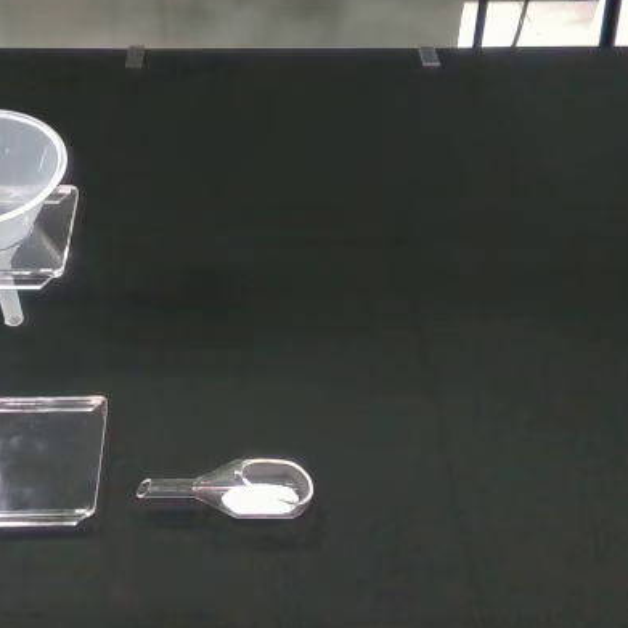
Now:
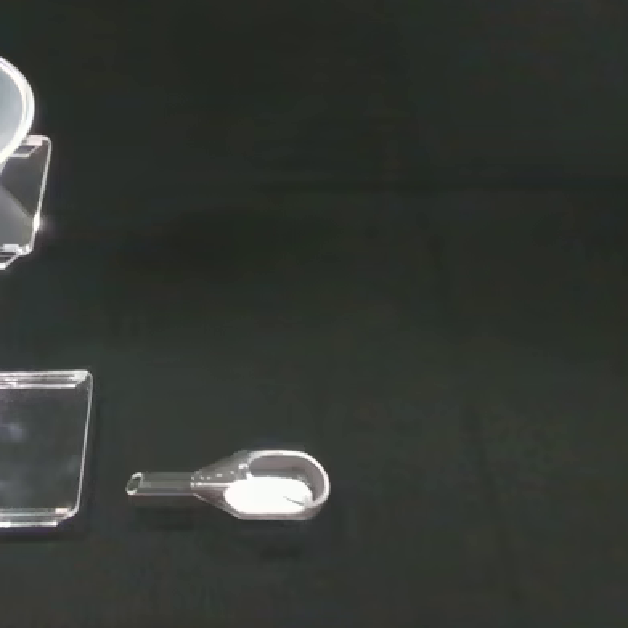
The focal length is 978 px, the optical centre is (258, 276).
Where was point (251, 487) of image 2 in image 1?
[246, 491]
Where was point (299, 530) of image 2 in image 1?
[287, 527]
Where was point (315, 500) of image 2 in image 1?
[301, 501]
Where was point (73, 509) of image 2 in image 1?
[90, 510]
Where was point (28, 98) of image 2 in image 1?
[62, 152]
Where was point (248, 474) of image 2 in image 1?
[244, 480]
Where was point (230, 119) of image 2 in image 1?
[231, 184]
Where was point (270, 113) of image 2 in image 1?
[266, 178]
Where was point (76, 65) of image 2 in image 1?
[95, 138]
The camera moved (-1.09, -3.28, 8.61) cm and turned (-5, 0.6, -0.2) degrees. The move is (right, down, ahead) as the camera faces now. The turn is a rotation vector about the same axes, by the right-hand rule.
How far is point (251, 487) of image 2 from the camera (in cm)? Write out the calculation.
In image 1: (246, 491)
Lens distortion: small
With the camera's turn undone = (246, 491) rotated by (5, -0.6, 0.2) degrees = (235, 403)
Parallax in y = 403 - 487 = -84 px
Pixels from centre = 403 - 276 = 127 px
Depth = (focal length * move down - pixels from centre * move ahead) / parallax = (978 * (-3.28) - 127 * 8.61) / (-84) = (-3207.84 - 1093.47) / (-84) = -4301.31 / (-84) = 51.2 cm
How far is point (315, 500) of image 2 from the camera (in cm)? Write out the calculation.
In image 1: (301, 501)
Lens distortion: small
With the camera's turn undone = (301, 501) rotated by (5, -0.6, 0.2) degrees = (290, 413)
Parallax in y = 413 - 500 = -87 px
Pixels from centre = 413 - 276 = 137 px
Depth = (focal length * move down - pixels from centre * move ahead) / parallax = (978 * (-3.28) - 137 * 8.61) / (-87) = (-3207.84 - 1179.57) / (-87) = -4387.41 / (-87) = 50.4 cm
